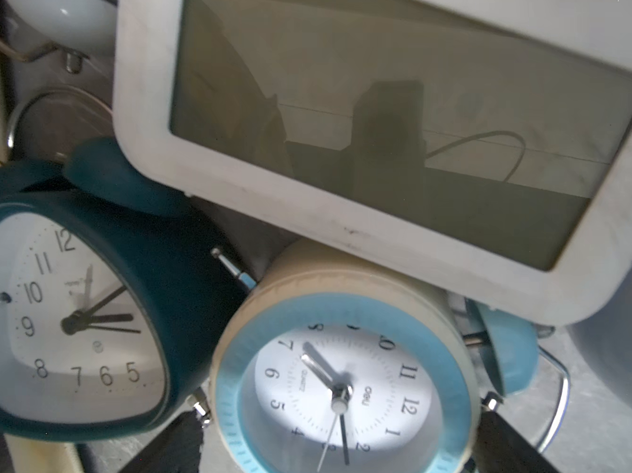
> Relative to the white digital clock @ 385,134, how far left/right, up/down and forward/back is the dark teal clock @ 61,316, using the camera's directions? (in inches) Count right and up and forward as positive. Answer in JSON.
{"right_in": -4.3, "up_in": -1.9, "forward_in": 1.3}
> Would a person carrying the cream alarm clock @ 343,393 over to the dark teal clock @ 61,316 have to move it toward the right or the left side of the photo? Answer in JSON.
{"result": "left"}
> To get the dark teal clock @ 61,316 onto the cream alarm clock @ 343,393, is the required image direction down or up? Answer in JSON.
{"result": "down"}
